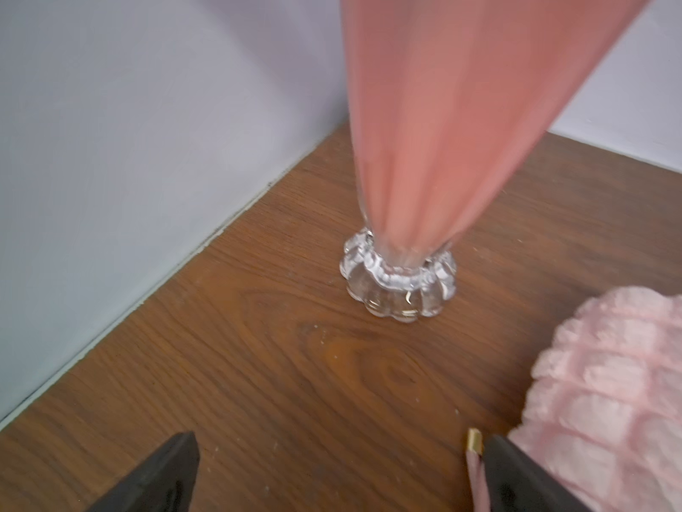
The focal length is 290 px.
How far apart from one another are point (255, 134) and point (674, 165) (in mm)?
503

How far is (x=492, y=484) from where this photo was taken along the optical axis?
0.087m

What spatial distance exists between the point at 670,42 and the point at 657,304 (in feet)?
1.207

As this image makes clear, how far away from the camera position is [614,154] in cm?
35.1

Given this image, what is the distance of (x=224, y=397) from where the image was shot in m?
0.162

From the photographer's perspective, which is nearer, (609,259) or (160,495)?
(160,495)

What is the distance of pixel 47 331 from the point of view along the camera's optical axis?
195 millimetres

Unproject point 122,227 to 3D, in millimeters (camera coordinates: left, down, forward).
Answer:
(173, -21, 225)

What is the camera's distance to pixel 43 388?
0.583 ft

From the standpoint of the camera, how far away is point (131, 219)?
0.749 ft

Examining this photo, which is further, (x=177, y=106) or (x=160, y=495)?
(x=177, y=106)

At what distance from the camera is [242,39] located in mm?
258

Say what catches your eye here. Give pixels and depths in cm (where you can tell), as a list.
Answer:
- vase (399, 284)
- bag (639, 399): 13.0 cm

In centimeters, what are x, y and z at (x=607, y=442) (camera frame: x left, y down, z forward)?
(-11.8, 7.7, 12.4)

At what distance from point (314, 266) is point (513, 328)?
0.150m

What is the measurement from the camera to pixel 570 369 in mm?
151

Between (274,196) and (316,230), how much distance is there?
59 millimetres

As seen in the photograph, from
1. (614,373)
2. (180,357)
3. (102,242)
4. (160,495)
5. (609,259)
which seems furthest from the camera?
(609,259)
